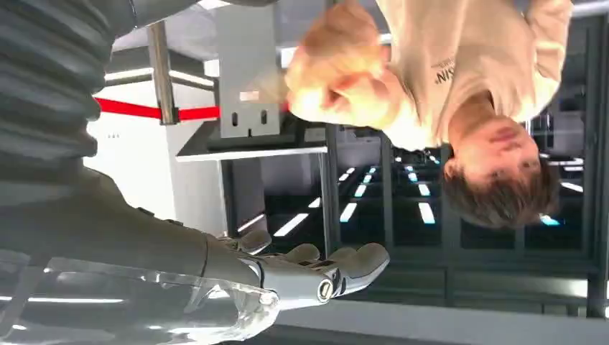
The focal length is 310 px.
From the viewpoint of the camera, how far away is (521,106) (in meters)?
0.653

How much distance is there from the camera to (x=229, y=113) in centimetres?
100.8

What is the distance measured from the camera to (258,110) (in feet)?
3.262

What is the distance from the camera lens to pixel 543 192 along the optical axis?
52.6 centimetres

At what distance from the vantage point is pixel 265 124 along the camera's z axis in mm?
986

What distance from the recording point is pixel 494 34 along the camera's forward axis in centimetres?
63.5

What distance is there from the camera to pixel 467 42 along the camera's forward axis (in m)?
0.647

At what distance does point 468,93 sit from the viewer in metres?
0.655
